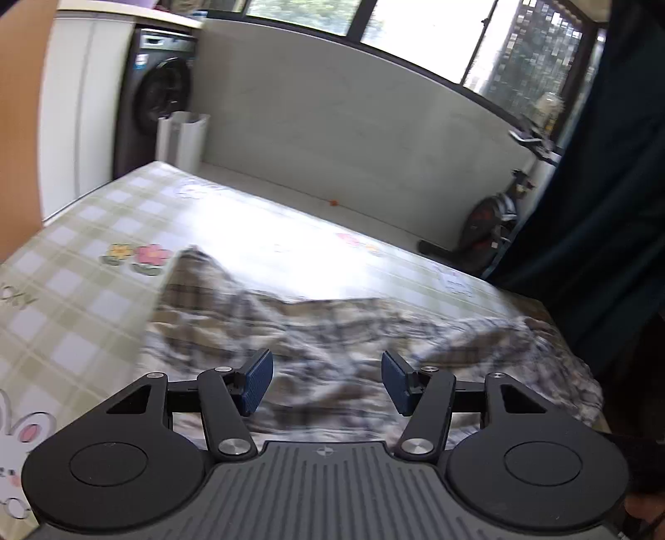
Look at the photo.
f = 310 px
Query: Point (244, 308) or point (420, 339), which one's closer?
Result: Point (244, 308).
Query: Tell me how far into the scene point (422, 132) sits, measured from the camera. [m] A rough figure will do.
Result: Around 1.66 meters.
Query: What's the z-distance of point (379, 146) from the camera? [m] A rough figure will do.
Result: Around 1.74 meters.
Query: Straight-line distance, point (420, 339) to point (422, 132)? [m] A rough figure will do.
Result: Around 1.69 meters.
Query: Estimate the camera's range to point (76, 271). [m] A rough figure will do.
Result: Around 0.26 meters.
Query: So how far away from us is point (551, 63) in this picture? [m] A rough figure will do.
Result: Around 1.32 meters.
